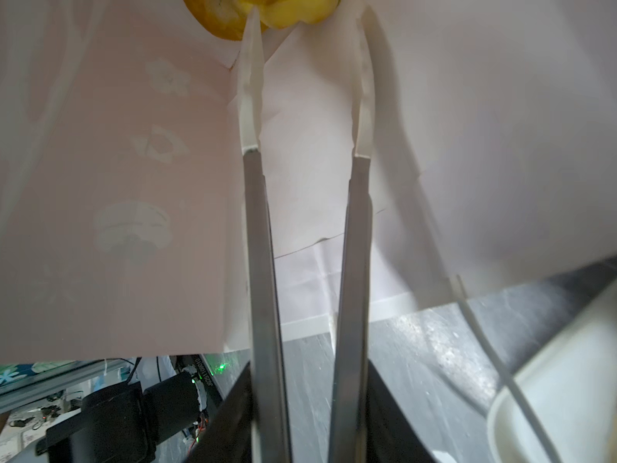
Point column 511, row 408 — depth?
12.9 centimeters
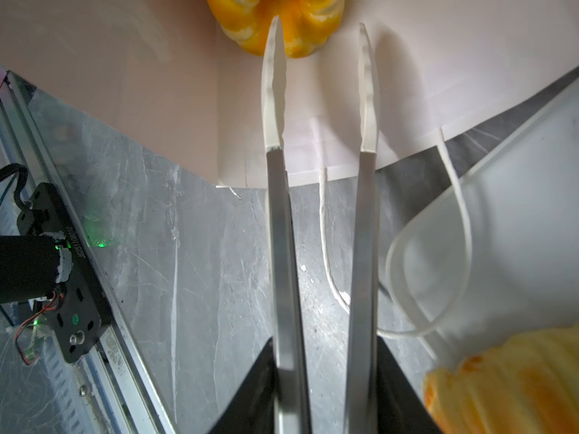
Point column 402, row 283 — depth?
15.1 centimeters
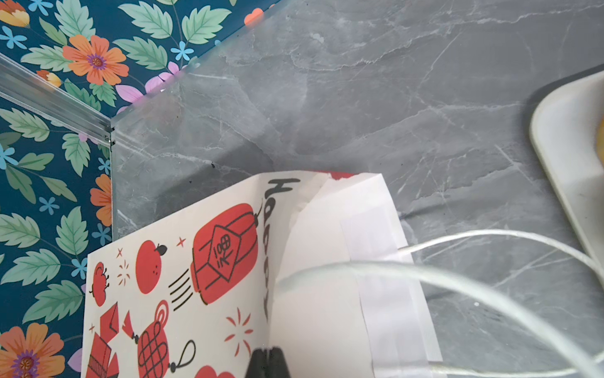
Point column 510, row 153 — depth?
26.1 centimeters
